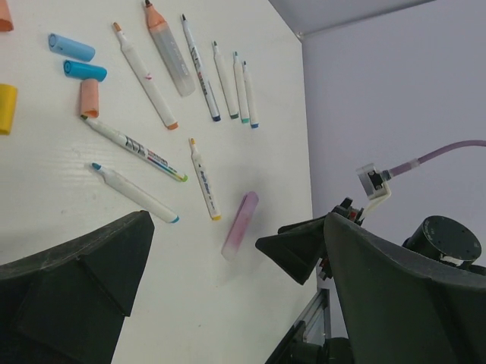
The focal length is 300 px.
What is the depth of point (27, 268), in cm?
7.5
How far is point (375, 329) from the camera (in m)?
0.091
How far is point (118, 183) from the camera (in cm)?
25.8
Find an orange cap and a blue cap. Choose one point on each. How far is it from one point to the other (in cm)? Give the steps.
Orange cap: pixel (89, 98), depth ≈ 23.3 cm
Blue cap: pixel (63, 45), depth ≈ 21.9 cm
Difference in the image plane ≈ 3.8 cm
Depth difference = 23.3 - 21.9 = 1.4 cm
Straight-line distance = √(difference in the image plane² + depth difference²) = √(3.8² + 1.4²) = 4.0 cm
